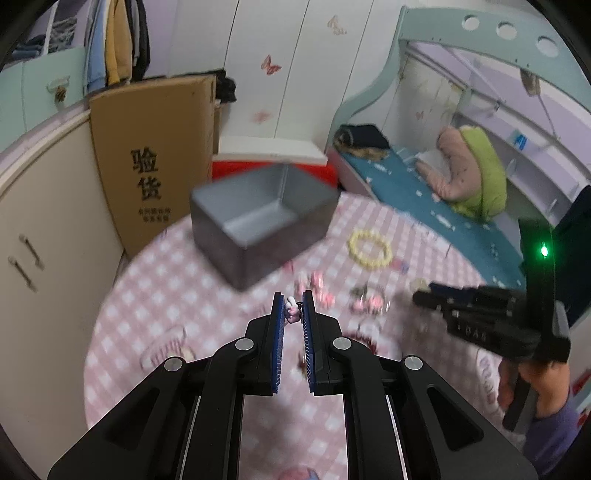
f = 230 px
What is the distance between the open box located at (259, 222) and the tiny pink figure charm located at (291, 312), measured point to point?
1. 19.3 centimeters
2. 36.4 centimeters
1
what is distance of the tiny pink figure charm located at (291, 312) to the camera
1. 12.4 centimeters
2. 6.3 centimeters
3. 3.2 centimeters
1
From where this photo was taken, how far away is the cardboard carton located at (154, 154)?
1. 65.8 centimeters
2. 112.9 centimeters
1
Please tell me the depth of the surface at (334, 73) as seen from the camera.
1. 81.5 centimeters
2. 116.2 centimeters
2
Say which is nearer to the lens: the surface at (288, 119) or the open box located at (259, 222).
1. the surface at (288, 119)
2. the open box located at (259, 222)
2
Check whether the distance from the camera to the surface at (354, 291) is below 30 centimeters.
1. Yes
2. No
1
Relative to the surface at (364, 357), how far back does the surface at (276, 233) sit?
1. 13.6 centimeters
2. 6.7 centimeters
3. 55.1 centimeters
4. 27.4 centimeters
1
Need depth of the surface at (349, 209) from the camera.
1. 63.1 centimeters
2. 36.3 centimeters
2
